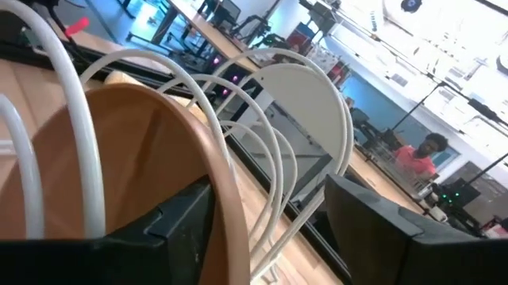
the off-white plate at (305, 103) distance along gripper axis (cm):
20.8
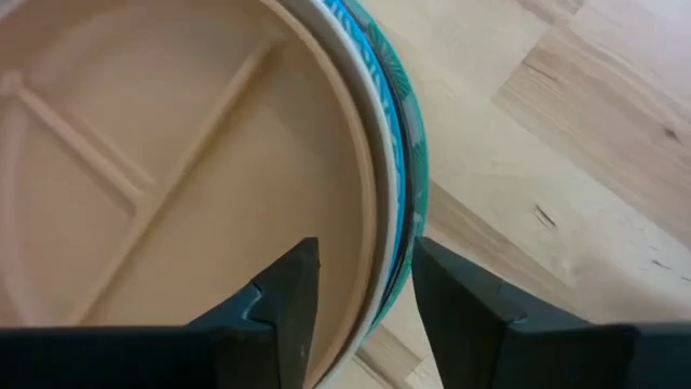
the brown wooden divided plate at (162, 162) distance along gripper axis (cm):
7.6
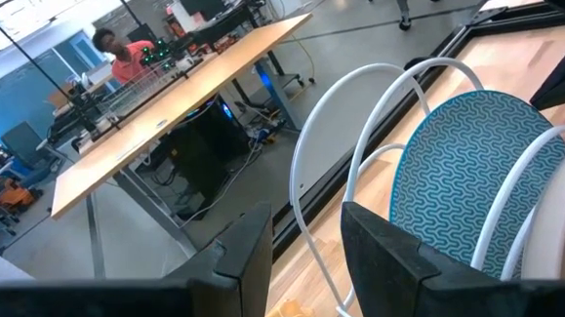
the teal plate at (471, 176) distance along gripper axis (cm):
9.4
